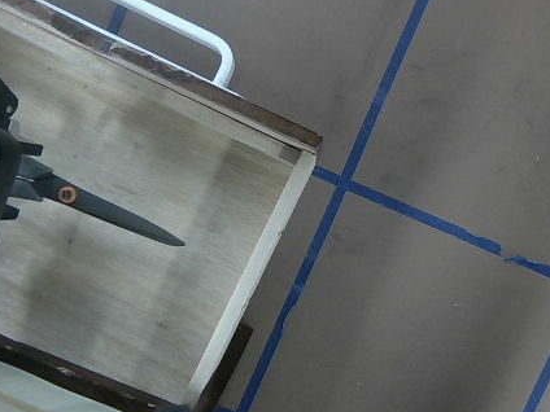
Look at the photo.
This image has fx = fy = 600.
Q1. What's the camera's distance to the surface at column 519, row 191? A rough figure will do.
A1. about 52 centimetres

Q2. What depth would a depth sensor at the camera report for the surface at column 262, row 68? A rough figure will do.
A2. about 54 centimetres

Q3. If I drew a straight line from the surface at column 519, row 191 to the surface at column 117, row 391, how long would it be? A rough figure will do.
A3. about 37 centimetres

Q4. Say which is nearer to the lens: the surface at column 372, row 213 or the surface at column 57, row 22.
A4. the surface at column 57, row 22

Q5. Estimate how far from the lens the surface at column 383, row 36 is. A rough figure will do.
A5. about 52 centimetres

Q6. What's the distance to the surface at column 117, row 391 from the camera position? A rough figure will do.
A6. about 35 centimetres

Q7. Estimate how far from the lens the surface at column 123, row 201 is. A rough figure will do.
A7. about 44 centimetres

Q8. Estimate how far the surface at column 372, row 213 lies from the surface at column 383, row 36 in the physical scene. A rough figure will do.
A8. about 16 centimetres

